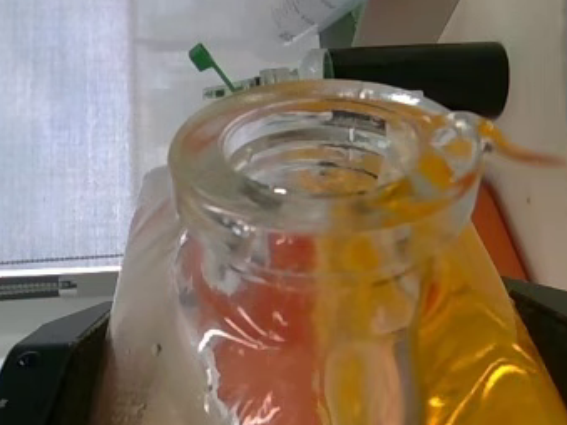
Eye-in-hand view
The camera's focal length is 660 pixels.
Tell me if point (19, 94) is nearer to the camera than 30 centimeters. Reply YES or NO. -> NO.
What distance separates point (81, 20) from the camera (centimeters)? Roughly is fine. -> 82 centimeters.
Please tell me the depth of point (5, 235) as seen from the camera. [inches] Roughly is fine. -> 30 inches.
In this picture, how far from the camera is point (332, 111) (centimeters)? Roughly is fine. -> 10 centimeters.
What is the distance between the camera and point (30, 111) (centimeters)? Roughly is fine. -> 79 centimeters.
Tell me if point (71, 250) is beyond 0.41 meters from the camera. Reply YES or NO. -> YES.
